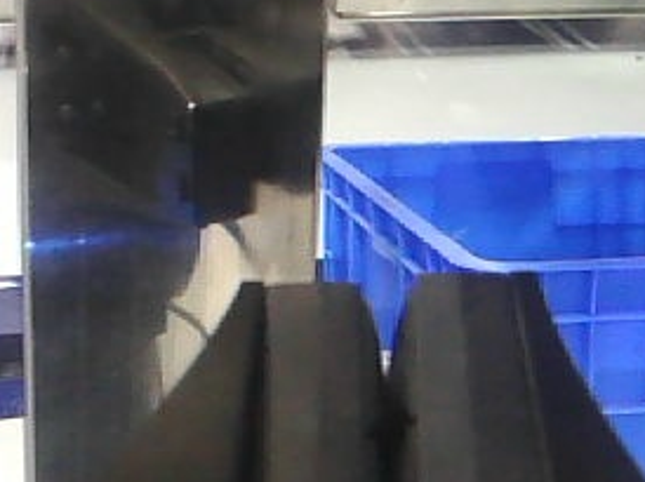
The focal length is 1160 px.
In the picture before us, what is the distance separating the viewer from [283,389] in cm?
10.3

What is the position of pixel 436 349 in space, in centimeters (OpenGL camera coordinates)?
(1.0, -0.9, -10.4)

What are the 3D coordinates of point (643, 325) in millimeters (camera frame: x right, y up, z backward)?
(164, -43, -599)

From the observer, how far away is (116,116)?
0.613ft

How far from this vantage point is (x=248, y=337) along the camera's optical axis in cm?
11.0

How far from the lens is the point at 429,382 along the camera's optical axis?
0.329 ft

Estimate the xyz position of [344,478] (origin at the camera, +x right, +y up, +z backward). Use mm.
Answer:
(2, -18, -94)

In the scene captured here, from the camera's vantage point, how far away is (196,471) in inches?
3.59

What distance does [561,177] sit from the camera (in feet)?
3.330

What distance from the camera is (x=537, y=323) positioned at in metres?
0.110

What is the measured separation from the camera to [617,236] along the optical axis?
1020 mm

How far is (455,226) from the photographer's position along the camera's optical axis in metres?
1.010
